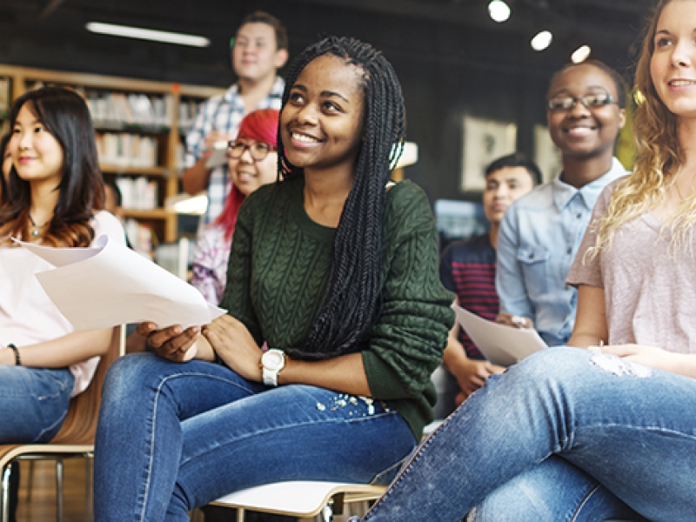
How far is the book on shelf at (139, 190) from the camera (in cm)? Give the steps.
Edge pixels: (116, 184), (157, 184)
Real size ~ 33.4 cm
Size in the image = 157 - 116 = 41 px
Focal length ~ 860 px
Distance = focal length * real size / size in the image = 860 * 33.4 / 41 = 700.6 cm
